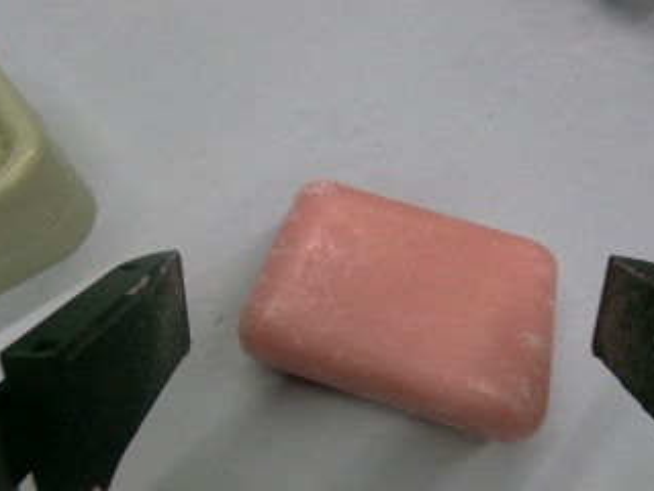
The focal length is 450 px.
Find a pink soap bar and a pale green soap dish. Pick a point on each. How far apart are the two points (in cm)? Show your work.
Pink soap bar: at (397, 309), depth ≈ 10.8 cm
Pale green soap dish: at (3, 205), depth ≈ 11.6 cm
Gap across the image ≈ 10.6 cm
Depth gap = 11.6 - 10.8 = 0.8 cm
Total distance = sqrt(gap across the image^2 + depth gap^2) = sqrt(10.6^2 + 0.8^2) = 10.6 cm
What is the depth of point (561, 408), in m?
0.129
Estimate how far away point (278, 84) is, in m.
0.189
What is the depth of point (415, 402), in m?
0.104
